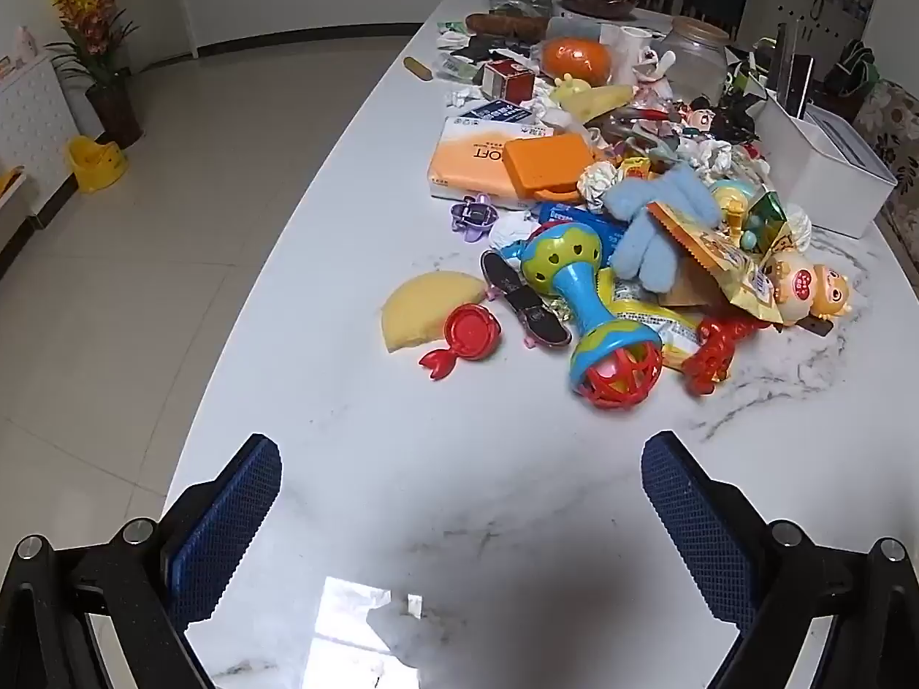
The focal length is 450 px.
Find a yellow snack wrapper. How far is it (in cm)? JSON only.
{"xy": [745, 285], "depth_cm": 27.1}
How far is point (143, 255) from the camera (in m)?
1.439
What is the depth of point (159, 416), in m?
1.057
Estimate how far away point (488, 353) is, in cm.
32.5
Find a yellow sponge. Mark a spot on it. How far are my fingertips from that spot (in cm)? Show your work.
Where the fingertips would meet: at (462, 434), depth ≈ 13.1 cm
Yellow sponge: at (416, 311), depth ≈ 32.2 cm
Ahead = object depth - fingertip depth = 32.2 - 13.1 = 19.1 cm
Right of the fingertips ≈ -3.3 cm
Down from the fingertips ≈ -3.9 cm
Straight-line distance = √(ahead² + right² + down²) = √(19.1² + (-3.3)² + (-3.9)²) = 19.8 cm
